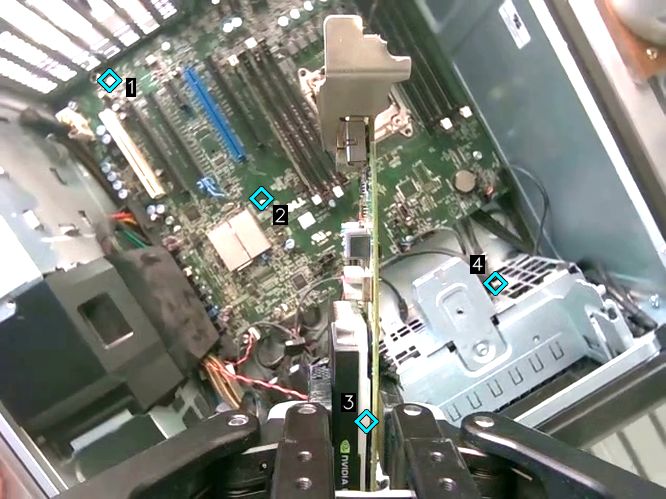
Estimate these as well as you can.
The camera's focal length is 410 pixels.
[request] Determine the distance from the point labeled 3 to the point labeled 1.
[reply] It's about 383 mm.
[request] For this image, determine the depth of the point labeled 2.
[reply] It's 381 mm away.
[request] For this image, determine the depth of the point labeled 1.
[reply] The camera is 366 mm from the point labeled 1.
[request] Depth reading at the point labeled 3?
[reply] Close to 122 mm.
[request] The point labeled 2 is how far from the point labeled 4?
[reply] 228 mm or so.
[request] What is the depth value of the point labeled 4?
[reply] 372 mm.
